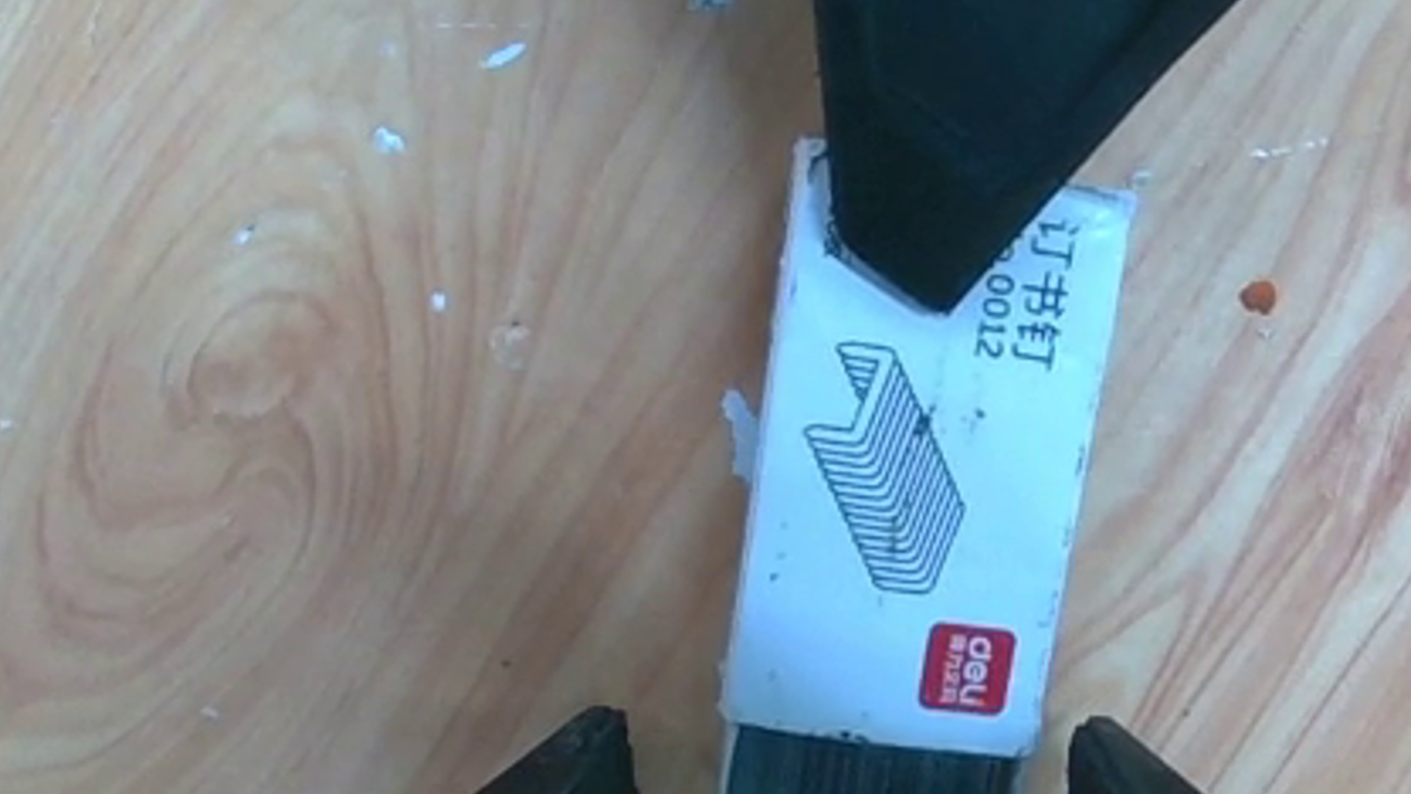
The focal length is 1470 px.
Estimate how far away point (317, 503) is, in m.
0.147
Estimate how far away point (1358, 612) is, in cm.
16.0
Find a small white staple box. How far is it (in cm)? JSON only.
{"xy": [927, 408], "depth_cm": 13.3}
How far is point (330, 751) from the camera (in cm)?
15.0
